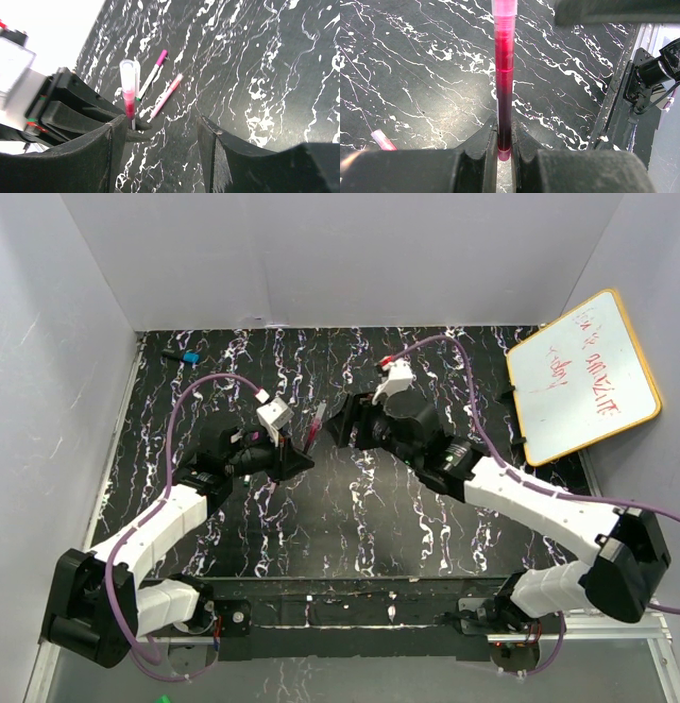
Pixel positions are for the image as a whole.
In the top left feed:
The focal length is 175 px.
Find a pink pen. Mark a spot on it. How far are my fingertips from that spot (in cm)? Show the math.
Where the fingertips would meet: pixel (160, 119), depth ≈ 14.9 cm
Pink pen: pixel (167, 96), depth ≈ 40.1 cm
Forward = object depth − fingertip depth = 40.1 − 14.9 = 25.2 cm
Right of the fingertips ≈ 0.0 cm
Down from the fingertips ≈ -2.1 cm
Distance = √(forward² + right² + down²) = √(25.2² + 0.0² + (-2.1)²) = 25.3 cm
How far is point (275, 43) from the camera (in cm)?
33.0
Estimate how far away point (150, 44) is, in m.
0.469
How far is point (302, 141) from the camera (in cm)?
27.8
